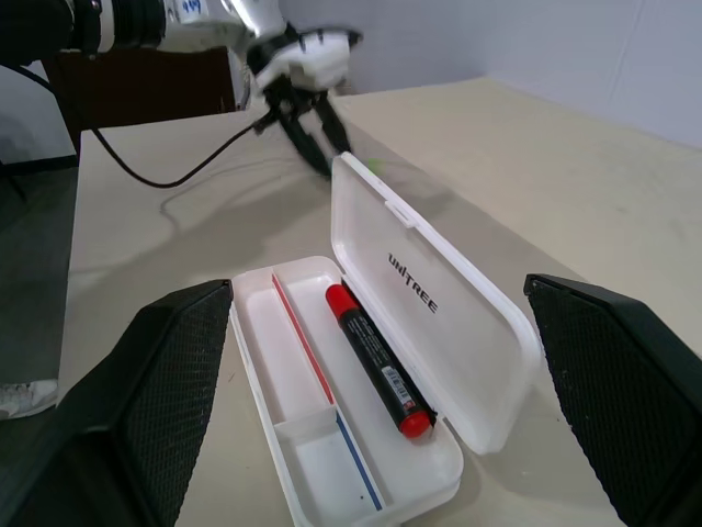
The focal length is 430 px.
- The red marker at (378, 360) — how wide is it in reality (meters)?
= 0.020
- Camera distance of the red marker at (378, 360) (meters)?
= 0.252
